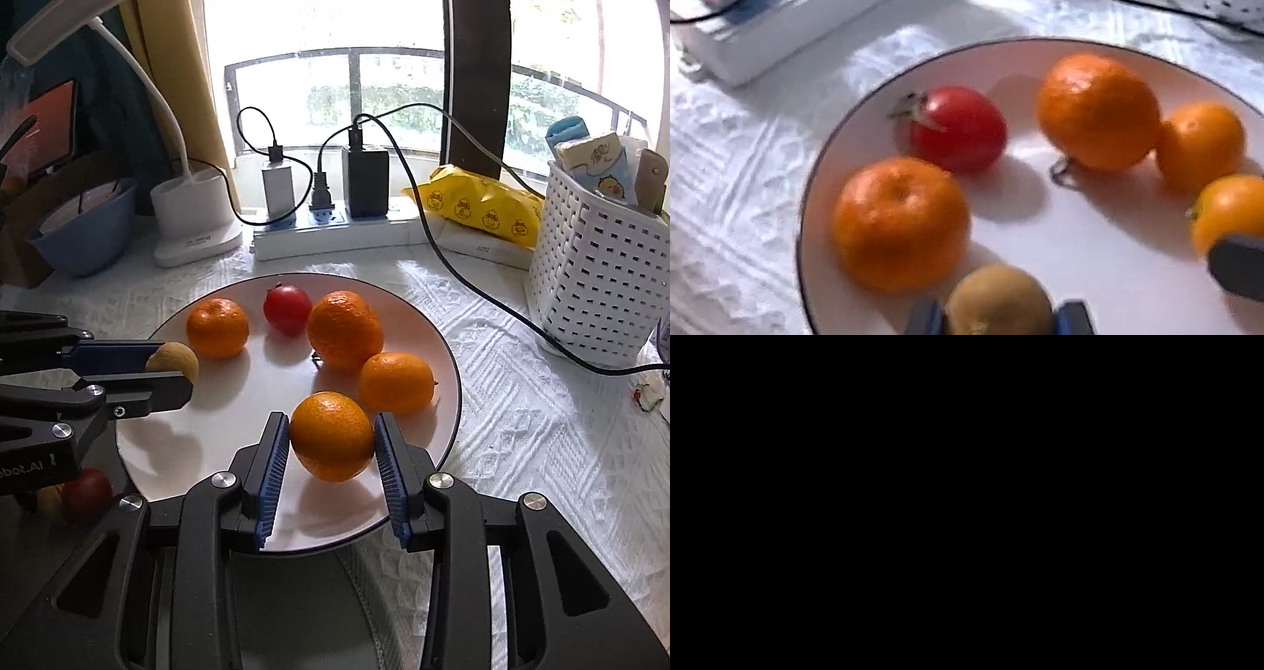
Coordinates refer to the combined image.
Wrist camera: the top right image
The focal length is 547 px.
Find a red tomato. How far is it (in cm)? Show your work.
Location: (957, 129)
Endpoints: (906, 108), (1005, 148)
Apparent span = sqrt((1005 - 906)**2 + (148 - 108)**2) = 107 px
Real span ~ 3.7 cm
Distance from the camera = focal length * real span / apparent span = 547 * 3.7 / 107 = 18.9 cm
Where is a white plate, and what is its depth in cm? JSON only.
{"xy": [1142, 267], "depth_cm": 17.4}
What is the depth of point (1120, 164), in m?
0.185
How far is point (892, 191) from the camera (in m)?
0.146
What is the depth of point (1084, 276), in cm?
17.0
